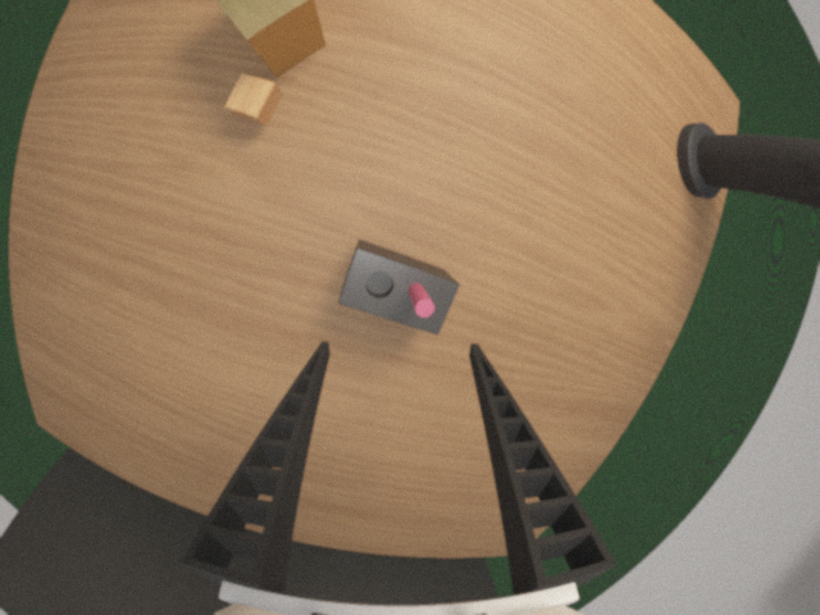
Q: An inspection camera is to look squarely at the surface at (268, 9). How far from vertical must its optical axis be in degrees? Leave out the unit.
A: 0
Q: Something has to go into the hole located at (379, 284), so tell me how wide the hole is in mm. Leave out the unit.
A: 18
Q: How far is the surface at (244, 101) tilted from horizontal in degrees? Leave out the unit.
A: 0
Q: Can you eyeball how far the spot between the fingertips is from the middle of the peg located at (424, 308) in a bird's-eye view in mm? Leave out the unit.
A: 19
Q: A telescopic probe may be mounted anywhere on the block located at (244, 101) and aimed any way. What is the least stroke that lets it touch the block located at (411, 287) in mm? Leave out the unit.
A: 116
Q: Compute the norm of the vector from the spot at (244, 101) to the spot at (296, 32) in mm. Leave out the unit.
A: 59
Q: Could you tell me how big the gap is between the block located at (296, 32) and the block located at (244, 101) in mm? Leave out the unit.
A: 10
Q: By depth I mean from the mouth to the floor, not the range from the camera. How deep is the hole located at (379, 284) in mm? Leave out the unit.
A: 10
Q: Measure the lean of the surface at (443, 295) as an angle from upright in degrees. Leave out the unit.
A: 90
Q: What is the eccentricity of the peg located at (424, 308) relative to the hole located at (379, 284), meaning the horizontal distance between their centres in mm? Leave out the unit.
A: 24
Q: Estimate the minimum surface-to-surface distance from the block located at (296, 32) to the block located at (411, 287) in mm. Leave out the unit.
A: 147
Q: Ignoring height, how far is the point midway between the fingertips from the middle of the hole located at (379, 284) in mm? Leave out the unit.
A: 15
